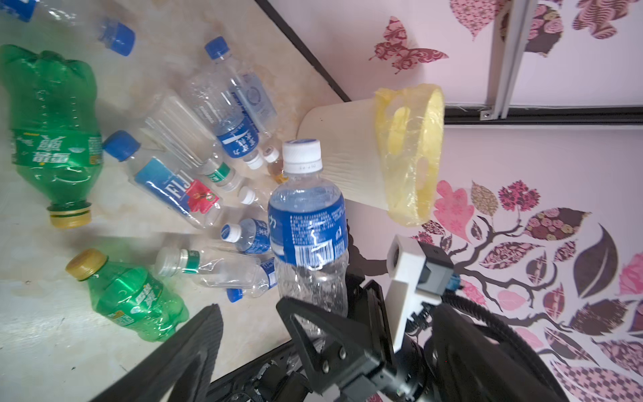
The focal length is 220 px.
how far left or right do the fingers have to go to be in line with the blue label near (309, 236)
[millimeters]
10 left
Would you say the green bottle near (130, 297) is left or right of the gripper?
left
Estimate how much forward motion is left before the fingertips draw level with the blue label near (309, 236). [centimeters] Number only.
7.5
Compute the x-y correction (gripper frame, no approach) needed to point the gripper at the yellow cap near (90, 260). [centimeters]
26.5 left and 9.3 down
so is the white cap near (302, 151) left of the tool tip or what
Yep.
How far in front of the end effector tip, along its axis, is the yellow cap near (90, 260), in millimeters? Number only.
137
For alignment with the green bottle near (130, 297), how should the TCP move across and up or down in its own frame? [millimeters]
237 left and 146 down
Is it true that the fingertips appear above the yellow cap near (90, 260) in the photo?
Nope.
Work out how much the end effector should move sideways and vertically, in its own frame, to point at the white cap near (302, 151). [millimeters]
15 left and 38 up
